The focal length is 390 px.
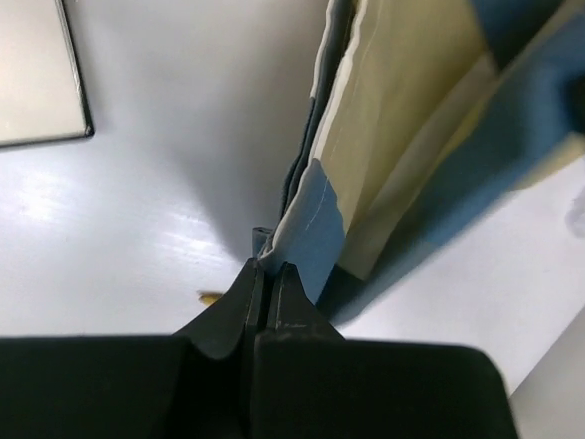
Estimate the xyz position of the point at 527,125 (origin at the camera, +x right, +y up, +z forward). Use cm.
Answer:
(11.9, 4.8, 20.0)

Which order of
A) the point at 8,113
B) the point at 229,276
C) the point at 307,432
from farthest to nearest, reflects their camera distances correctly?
1. the point at 229,276
2. the point at 8,113
3. the point at 307,432

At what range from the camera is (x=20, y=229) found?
0.21 metres

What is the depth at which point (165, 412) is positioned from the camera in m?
0.04

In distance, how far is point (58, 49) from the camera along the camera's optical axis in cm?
18.3

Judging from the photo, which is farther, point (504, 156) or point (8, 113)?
point (504, 156)

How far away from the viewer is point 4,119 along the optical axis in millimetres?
187

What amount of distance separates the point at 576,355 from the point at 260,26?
762mm

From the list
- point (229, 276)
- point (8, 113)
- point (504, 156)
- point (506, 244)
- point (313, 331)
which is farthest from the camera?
point (506, 244)

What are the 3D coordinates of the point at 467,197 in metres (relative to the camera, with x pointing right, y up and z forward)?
(0.097, 0.012, 0.219)

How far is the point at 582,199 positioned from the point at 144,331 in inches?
19.49

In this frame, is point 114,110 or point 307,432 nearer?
point 307,432

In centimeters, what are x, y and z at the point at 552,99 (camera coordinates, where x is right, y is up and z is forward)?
(12.5, 5.8, 19.0)

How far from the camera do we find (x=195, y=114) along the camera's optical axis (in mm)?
222

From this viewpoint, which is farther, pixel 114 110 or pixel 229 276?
pixel 229 276

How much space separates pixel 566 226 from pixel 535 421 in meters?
0.43

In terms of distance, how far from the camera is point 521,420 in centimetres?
71.6

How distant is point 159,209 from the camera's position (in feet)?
0.80

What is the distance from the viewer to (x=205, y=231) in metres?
0.26

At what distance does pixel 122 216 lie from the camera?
0.24 m

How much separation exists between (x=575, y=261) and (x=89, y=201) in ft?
1.95
